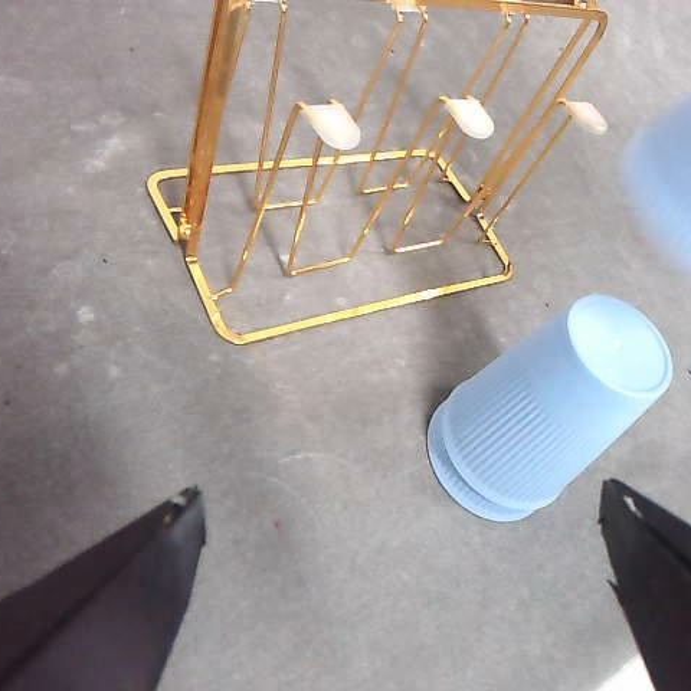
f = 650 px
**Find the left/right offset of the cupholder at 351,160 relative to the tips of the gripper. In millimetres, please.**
left by 40 millimetres

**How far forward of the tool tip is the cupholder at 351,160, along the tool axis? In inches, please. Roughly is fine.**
16 inches

